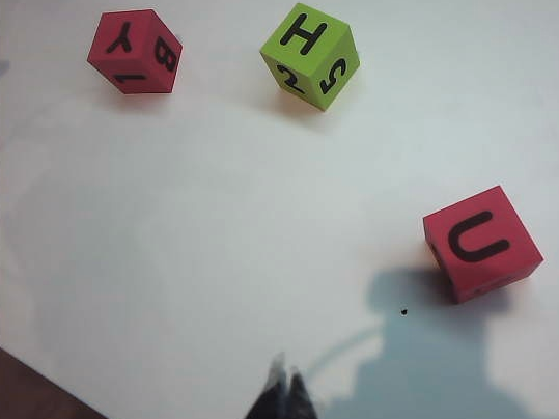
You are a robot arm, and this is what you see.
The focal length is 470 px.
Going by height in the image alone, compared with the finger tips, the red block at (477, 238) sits higher.
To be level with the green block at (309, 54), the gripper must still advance 29 cm.
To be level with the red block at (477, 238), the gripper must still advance 16 cm.
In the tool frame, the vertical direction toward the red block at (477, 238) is down.
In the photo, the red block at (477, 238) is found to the right of the gripper.
